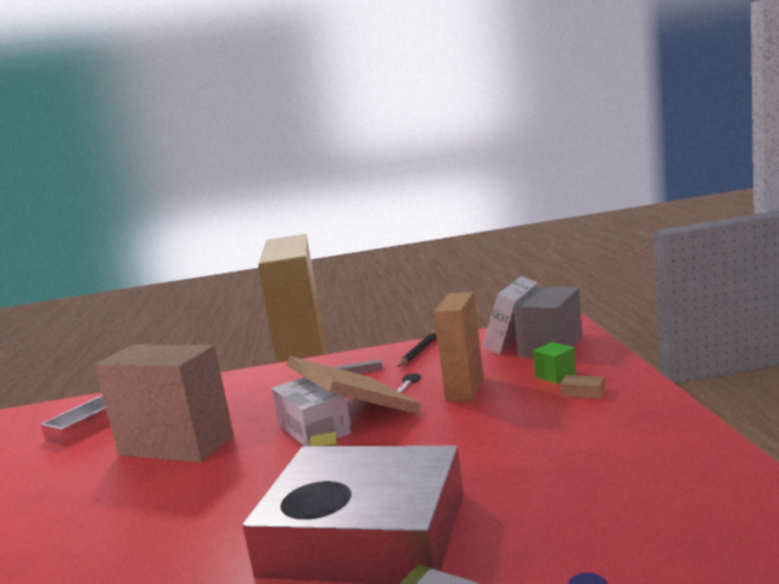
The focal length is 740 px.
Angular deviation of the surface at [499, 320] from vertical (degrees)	0
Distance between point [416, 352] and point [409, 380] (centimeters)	7.8
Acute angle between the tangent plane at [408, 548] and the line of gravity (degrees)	0
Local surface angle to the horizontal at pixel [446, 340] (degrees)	90
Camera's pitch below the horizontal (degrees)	15
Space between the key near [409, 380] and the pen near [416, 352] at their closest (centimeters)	2.3
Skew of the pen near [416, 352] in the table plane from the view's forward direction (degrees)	29
